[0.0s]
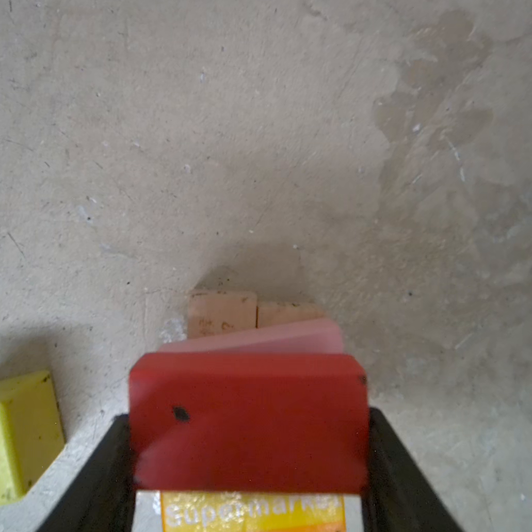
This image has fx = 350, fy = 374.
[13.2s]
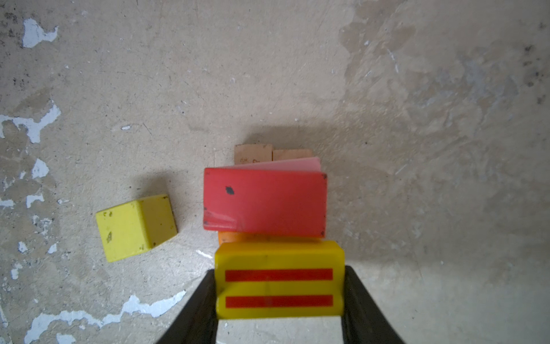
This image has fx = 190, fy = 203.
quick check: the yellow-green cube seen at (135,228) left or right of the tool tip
Left.
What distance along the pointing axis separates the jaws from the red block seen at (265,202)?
0.017 meters.
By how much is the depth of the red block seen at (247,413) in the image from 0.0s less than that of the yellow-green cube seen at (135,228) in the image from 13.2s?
0.028 meters.
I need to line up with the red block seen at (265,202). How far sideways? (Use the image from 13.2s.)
0.003 meters to the left.
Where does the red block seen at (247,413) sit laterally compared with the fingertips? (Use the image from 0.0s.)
0.003 meters to the right.
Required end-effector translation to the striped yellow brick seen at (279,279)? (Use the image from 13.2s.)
0.003 meters to the right; 0.009 meters up; 0.006 meters back.
